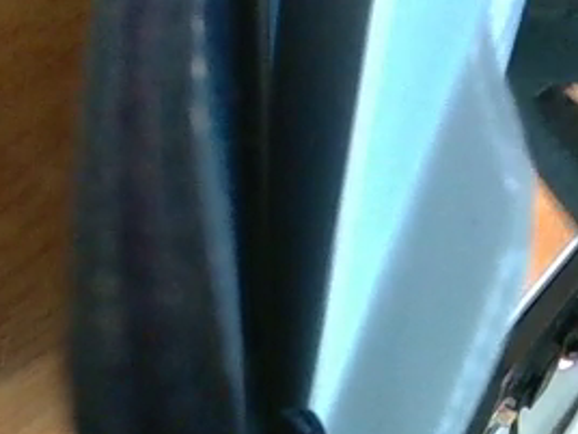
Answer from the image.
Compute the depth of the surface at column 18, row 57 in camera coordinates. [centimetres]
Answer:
The surface at column 18, row 57 sits about 7.2 cm away.
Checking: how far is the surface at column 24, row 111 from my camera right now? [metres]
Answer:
Estimated at 0.075 m.
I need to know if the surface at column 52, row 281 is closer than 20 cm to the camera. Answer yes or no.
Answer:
yes
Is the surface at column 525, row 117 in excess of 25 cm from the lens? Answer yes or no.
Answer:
no
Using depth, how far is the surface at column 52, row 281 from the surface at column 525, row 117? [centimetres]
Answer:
approx 6.8 cm
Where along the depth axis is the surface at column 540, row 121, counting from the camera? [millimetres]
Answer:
117 mm or so.
